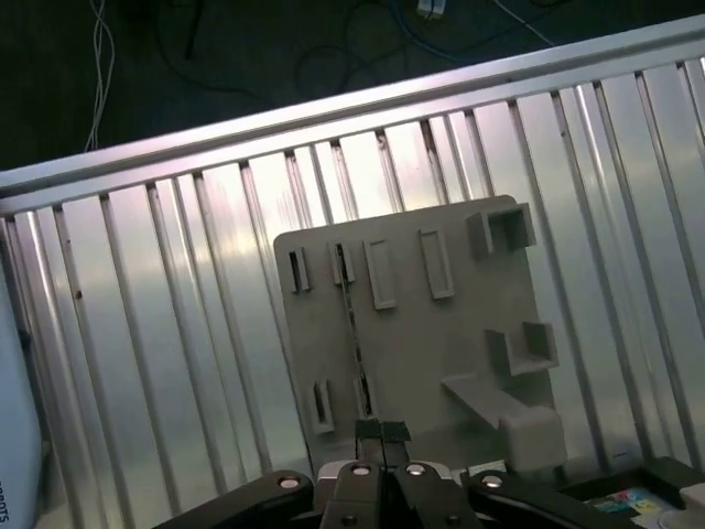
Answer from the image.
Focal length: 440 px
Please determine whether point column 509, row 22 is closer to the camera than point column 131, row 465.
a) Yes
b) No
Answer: b
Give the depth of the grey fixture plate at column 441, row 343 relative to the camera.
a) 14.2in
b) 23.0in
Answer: a
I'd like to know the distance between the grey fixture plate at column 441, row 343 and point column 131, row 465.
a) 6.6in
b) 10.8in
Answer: b
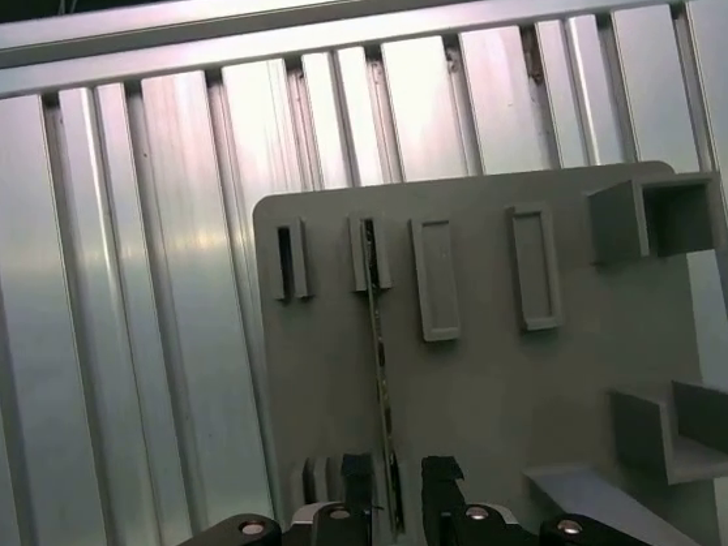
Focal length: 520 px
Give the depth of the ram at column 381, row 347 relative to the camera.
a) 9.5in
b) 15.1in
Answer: a
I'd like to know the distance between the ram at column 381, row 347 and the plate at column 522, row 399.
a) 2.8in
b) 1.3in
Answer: a
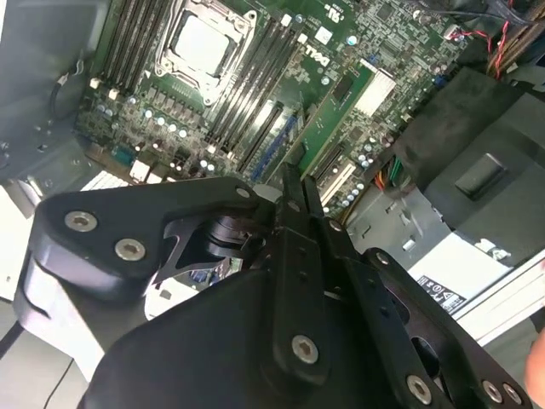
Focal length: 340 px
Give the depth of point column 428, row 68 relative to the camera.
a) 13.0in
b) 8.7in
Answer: a
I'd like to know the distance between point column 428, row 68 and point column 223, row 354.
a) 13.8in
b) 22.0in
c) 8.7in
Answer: a
